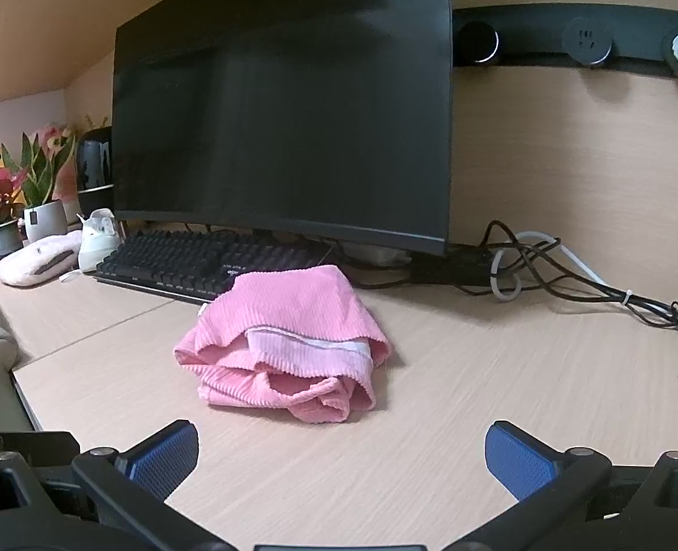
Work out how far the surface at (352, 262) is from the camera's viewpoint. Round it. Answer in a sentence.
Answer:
The camera is 0.64m from the surface at (352, 262).
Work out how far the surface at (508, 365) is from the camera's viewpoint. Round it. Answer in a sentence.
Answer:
The camera is 0.39m from the surface at (508, 365).
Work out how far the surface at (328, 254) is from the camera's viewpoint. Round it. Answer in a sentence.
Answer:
The camera is 0.58m from the surface at (328, 254).
